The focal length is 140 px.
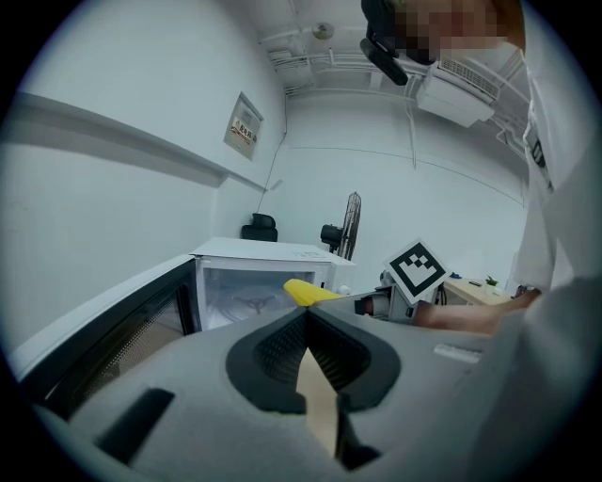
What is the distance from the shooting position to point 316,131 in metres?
1.639

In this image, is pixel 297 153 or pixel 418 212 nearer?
pixel 418 212

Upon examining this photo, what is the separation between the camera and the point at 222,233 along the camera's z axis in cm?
125.4

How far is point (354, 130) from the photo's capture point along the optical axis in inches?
60.03

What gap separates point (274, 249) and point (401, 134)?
217.6 cm

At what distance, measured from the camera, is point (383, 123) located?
1.428 metres

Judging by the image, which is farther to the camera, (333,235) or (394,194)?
(394,194)

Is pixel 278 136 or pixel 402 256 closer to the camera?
pixel 402 256

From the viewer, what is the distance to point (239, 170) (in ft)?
3.966

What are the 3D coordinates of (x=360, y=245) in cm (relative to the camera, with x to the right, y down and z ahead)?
(66.2, 6.8, 159.6)

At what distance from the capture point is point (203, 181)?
1012 millimetres

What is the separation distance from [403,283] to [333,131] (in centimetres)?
208.2

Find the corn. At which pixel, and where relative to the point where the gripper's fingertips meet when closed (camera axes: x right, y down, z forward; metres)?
[309, 294], offset (0.002, 0.037, 0.116)

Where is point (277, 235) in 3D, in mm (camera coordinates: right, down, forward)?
(-343, -46, 1780)

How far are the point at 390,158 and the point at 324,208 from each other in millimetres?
1051

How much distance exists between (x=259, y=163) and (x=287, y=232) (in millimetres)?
893

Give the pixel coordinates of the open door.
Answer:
(102, 329)

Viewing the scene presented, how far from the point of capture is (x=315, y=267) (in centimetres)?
38.1

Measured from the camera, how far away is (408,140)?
137.8cm
